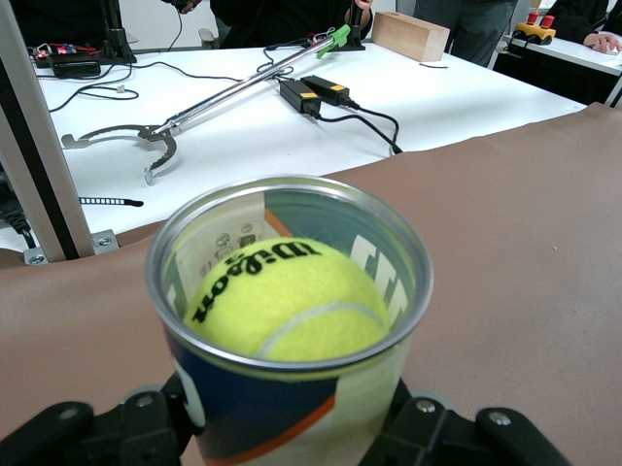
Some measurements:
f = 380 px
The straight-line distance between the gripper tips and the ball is 0.060 meters.
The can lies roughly 0.078 meters from the fingertips.
